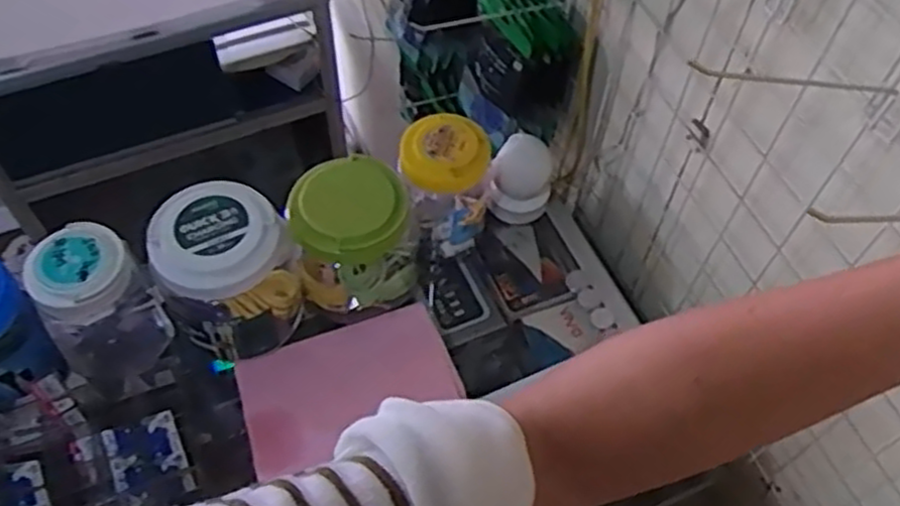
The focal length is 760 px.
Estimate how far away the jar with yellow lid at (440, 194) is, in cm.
84.9
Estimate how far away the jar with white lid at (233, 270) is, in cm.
77.0
